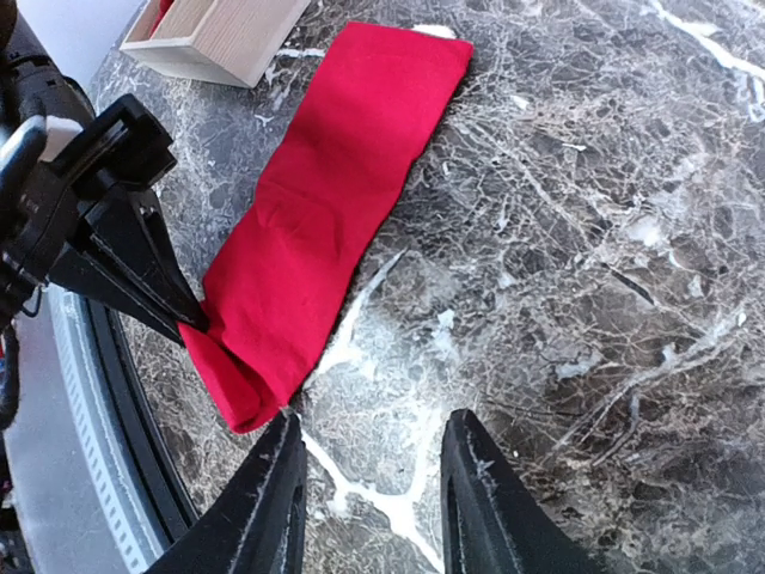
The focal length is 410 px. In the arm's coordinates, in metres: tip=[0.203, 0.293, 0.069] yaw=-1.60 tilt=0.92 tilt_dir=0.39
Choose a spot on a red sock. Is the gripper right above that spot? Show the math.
Red sock: at (277, 280)
Going straight down, the gripper lands at: (462, 409)
Offset right in the image ≈ -0.079 m
Offset up in the image ≈ 0.052 m
Image right, in the arm's axes = (cos(yaw), sin(yaw)) = (cos(-1.60), sin(-1.60)) = (-0.029, -1.000)
Image up, in the arm's axes = (-sin(yaw), cos(yaw)) = (1.000, -0.029)
Move = offset right × image right + offset up × image up = -0.079 × (-0.029, -1.000) + 0.052 × (1.000, -0.029) = (0.054, 0.077) m
Goal = tip + move = (0.203, 0.293) + (0.054, 0.077) = (0.257, 0.370) m
Length of the move = √(0.054² + 0.077²) = 0.094 m
Lined up (within 0.02 m)? 0.094 ≥ 0.02, so no
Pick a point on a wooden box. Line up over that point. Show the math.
Wooden box: at (208, 41)
Going straight down, the gripper lands at: (462, 409)
Offset right in the image ≈ -0.114 m
Offset up in the image ≈ 0.186 m
Image right, in the arm's axes = (cos(yaw), sin(yaw)) = (cos(-1.60), sin(-1.60)) = (-0.029, -1.000)
Image up, in the arm's axes = (-sin(yaw), cos(yaw)) = (1.000, -0.029)
Move = offset right × image right + offset up × image up = -0.114 × (-0.029, -1.000) + 0.186 × (1.000, -0.029) = (0.189, 0.109) m
Goal = tip + move = (0.203, 0.293) + (0.189, 0.109) = (0.392, 0.402) m
Length of the move = √(0.189² + 0.109²) = 0.218 m
Lined up already (within 0.02 m)? 0.218 ≥ 0.02, so no
